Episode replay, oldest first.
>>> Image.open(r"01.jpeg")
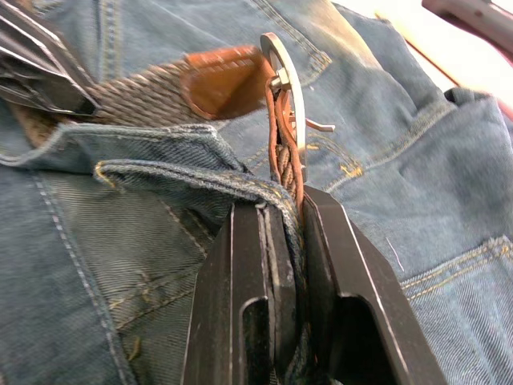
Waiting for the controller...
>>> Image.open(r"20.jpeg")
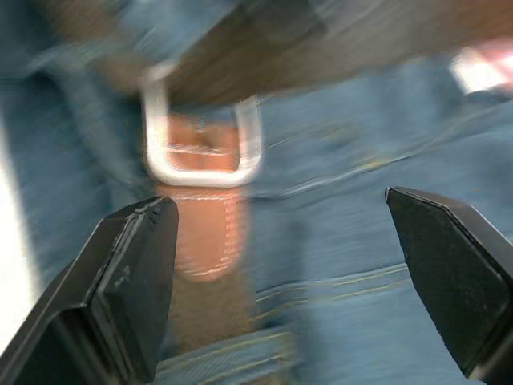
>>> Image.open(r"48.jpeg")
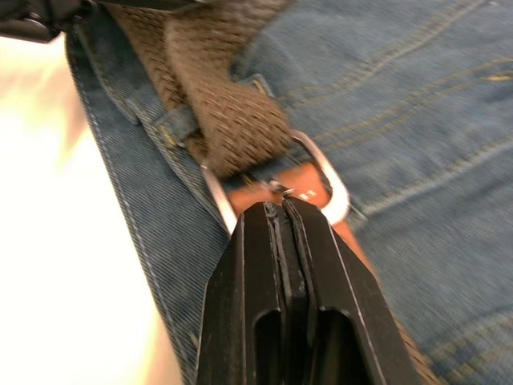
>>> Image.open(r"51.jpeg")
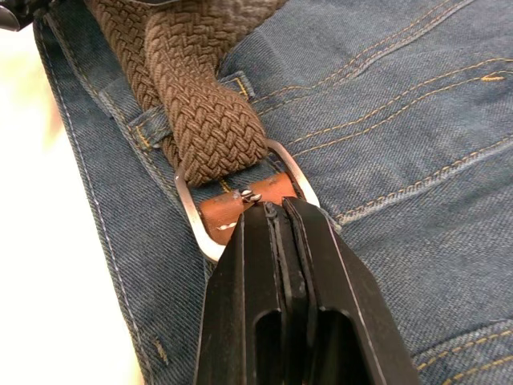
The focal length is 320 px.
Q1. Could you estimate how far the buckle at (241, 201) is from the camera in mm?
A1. It's 107 mm away.

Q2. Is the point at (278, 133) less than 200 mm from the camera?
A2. Yes.

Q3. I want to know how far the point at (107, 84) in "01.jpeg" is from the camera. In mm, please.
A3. It's 133 mm away.

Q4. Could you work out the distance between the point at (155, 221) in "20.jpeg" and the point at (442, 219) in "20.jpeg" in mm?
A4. Around 69 mm.

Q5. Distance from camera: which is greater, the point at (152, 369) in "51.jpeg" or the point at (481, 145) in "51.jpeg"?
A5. The point at (481, 145) in "51.jpeg", it's more distant.

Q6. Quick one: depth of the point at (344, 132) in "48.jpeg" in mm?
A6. It's about 145 mm away.

